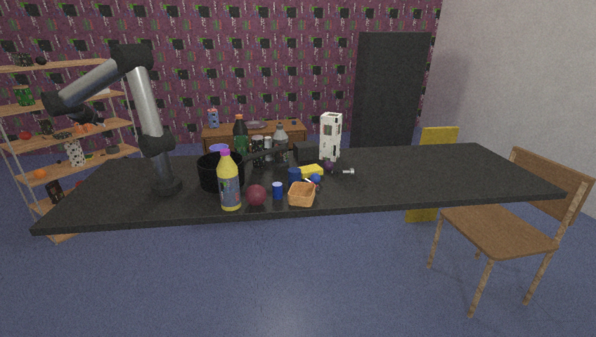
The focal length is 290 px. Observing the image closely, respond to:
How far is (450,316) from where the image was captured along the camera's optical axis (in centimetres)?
163.5

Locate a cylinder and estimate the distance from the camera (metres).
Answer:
(294, 175), 1.046 metres

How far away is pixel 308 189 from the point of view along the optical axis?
1.036m

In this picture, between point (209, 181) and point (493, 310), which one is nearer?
point (209, 181)

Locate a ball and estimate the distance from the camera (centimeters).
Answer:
[255, 194], 91.9 centimeters

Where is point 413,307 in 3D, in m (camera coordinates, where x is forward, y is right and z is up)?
(1.688, 0.675, -0.814)

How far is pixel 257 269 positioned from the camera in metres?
1.955

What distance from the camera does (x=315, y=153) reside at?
127.8 centimetres

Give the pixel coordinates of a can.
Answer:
[257, 147]

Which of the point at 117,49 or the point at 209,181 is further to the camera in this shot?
the point at 209,181

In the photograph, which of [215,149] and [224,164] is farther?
[215,149]

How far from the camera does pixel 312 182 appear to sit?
106.3cm

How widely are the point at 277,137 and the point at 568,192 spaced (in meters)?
1.459

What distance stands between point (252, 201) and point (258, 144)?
308 millimetres

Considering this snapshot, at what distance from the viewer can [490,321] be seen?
1608 millimetres

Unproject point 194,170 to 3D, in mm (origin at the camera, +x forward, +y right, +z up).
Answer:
(1191, -427, -10)

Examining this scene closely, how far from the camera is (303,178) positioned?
111.1cm

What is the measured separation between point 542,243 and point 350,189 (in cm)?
121.7

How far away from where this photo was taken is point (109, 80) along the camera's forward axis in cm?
88.7

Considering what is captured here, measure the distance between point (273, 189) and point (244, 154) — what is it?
350 millimetres
